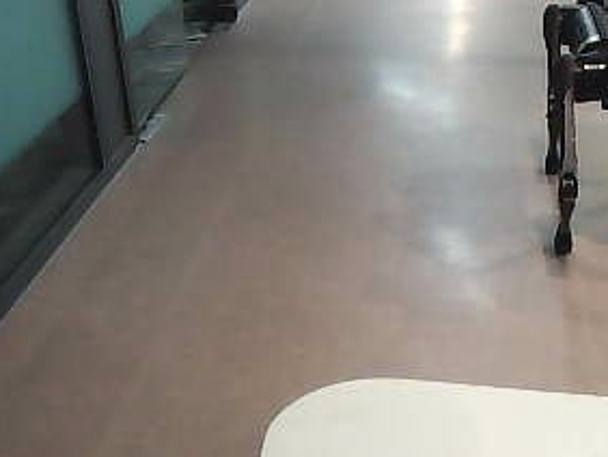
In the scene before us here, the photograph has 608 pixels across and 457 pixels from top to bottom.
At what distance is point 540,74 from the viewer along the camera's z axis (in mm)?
3539

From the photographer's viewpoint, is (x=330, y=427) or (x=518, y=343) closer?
(x=330, y=427)

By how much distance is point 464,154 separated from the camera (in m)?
2.85

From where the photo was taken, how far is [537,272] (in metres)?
2.17

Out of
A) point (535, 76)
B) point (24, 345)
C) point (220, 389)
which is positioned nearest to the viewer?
point (220, 389)

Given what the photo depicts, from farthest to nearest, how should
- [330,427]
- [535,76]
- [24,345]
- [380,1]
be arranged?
[380,1], [535,76], [24,345], [330,427]

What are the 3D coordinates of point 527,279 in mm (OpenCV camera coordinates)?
(496, 112, 2139)

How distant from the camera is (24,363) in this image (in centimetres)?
195.6

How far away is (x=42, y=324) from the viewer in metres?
2.09

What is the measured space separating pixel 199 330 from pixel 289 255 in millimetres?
374

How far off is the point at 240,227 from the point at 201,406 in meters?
0.77

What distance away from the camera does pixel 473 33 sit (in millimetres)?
4083

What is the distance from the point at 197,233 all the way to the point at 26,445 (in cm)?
85.2

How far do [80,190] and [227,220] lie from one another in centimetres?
41.0

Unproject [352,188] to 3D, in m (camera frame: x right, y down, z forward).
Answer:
(0.132, -0.108, 2.658)

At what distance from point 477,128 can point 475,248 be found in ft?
2.78

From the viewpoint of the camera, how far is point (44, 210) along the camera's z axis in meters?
2.44

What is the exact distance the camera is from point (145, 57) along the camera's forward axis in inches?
131.91

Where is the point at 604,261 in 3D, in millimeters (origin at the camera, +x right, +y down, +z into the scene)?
(690, 75, 2197)

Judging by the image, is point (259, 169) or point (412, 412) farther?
point (259, 169)

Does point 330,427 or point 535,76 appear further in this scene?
point 535,76

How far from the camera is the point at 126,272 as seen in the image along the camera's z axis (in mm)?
2288

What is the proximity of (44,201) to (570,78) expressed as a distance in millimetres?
1275
